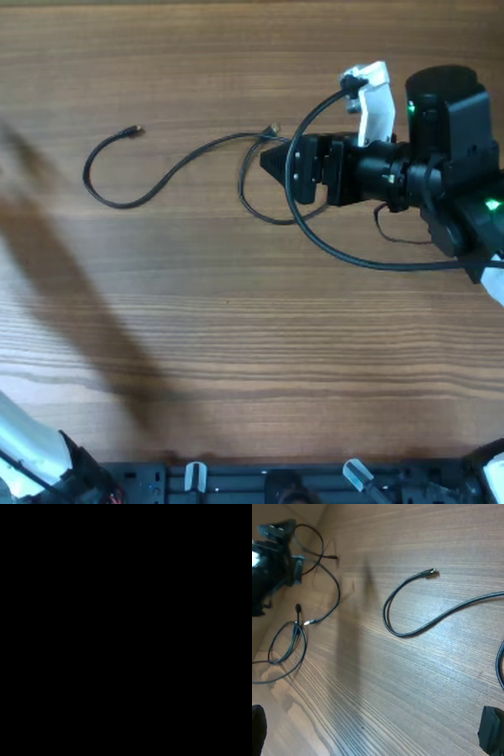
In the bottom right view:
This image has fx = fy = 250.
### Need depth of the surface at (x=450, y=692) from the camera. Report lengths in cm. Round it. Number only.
35

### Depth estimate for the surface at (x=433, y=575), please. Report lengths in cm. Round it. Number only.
45

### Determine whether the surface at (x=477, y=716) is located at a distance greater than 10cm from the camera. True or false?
true

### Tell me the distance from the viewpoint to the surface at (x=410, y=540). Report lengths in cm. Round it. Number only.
52

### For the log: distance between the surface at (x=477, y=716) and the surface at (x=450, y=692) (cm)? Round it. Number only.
5

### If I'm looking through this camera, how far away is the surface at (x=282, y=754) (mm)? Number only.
565

